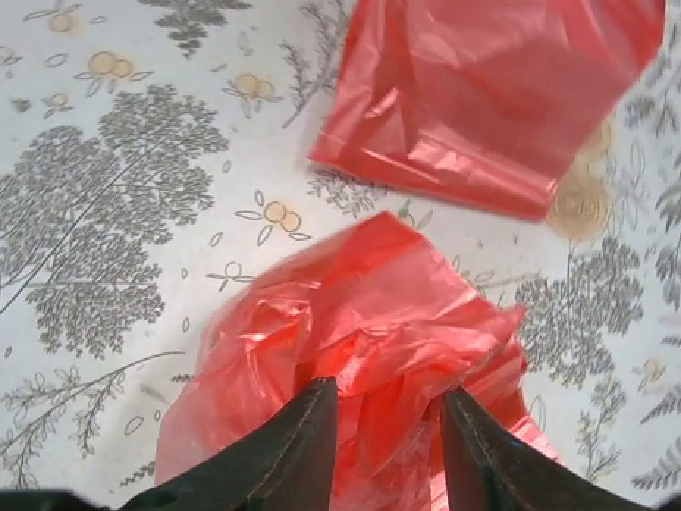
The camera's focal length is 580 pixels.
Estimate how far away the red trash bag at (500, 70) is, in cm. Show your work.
Physical size ≈ 12.0 cm
Opposite edges: (348, 34), (617, 99)
Size in the image = √((617 − 348)² + (99 − 34)²) = 277 px
Depth = focal length × physical size / size in the image = 580 × 12.0 / 277 = 25.1 cm
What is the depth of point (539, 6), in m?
0.226
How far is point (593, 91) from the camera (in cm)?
24.6
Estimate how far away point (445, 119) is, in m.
0.250
